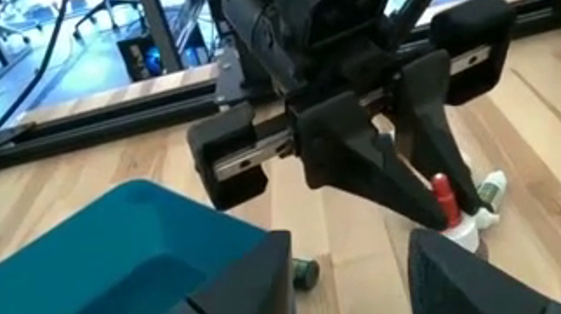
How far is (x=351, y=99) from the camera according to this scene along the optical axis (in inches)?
10.37

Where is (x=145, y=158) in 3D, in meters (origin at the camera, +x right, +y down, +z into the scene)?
(-0.148, 0.002, 0.625)

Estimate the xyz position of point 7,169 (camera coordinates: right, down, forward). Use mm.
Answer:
(-333, 15, 699)

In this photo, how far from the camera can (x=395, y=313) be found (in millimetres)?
346

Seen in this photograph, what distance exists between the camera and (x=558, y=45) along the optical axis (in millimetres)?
594

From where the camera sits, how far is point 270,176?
52.6cm

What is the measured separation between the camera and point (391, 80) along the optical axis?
0.288m

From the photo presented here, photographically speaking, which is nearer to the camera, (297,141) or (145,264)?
(297,141)

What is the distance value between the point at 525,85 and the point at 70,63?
3.929 m

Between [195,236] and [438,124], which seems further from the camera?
[195,236]

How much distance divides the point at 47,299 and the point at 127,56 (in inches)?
89.49

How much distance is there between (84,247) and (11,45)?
4.914 m

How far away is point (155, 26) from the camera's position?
188.8 centimetres

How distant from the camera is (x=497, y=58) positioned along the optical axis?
31.3 cm

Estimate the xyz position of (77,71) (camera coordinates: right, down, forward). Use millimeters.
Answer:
(-1340, -562, 3771)

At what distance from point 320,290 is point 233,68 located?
0.415 meters

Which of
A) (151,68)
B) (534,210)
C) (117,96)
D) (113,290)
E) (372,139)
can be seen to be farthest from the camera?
(151,68)

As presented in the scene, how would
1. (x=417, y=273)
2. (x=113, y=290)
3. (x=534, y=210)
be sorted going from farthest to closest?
(x=113, y=290) > (x=534, y=210) > (x=417, y=273)

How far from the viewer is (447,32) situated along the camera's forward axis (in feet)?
0.950

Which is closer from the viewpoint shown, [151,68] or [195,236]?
[195,236]

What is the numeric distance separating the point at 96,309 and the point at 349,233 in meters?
0.198

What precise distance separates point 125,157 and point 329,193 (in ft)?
0.899

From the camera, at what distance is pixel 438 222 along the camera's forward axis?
249mm
